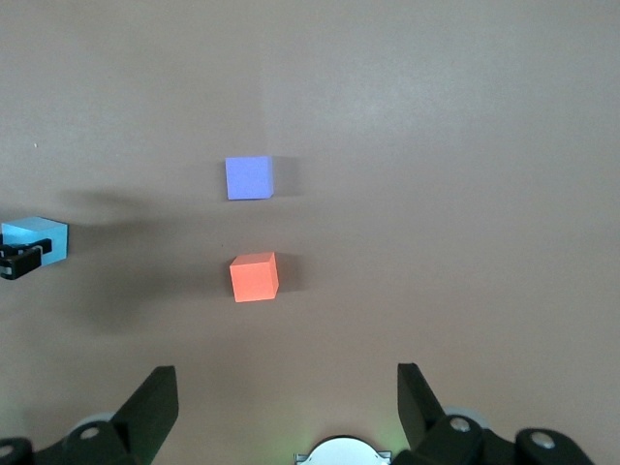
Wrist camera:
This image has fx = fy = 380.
the camera and the point at (374, 24) more than 40 inches apart? Format: JSON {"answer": false}
What's the z-distance of the point at (493, 226) from the camera in inches? Format: JSON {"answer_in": 23.8}
Tell me how far into the scene the point at (96, 385) sits, measured from the camera. Report lengths in inches. Format: JSON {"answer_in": 27.8}
Depth of the point at (183, 252) from the viewer in inches? Format: JSON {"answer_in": 25.0}
